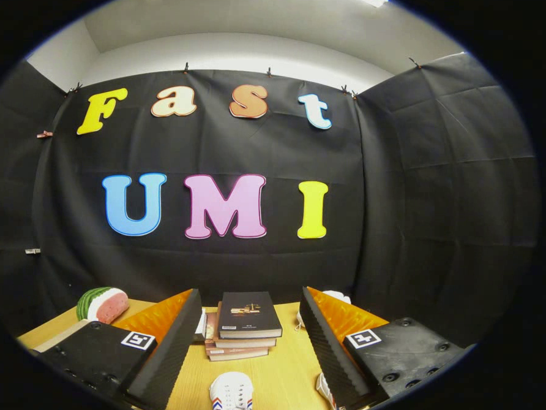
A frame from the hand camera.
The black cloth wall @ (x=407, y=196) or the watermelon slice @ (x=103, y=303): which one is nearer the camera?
the watermelon slice
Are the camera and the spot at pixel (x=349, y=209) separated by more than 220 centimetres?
no
